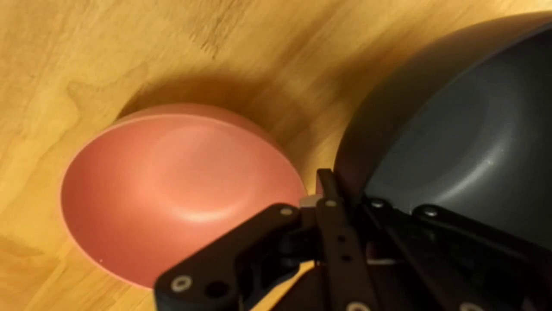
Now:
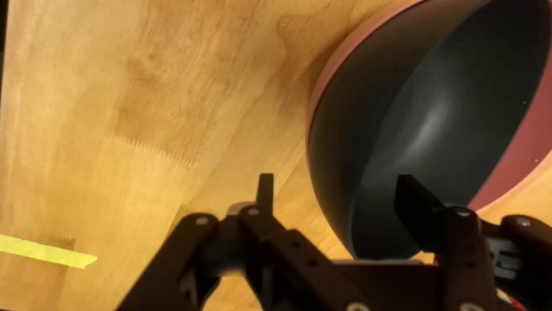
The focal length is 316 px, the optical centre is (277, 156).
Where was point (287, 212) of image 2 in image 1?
hidden
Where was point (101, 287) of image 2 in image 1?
out of view
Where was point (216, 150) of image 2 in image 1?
[14, 183]
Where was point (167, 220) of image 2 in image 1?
out of view
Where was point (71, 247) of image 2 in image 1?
out of view
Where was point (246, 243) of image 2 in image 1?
on the gripper
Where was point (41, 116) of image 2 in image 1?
out of view
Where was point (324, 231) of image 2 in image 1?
hidden
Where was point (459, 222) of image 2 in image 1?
on the gripper
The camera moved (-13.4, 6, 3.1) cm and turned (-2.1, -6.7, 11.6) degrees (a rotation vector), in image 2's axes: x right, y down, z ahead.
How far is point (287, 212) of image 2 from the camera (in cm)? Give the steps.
Match in image 1: hidden, so can't triangulate
Estimated depth ≈ 31.5 cm
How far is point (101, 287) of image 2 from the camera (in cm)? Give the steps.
Match in image 1: out of view, so can't triangulate
Estimated depth ≈ 35.6 cm
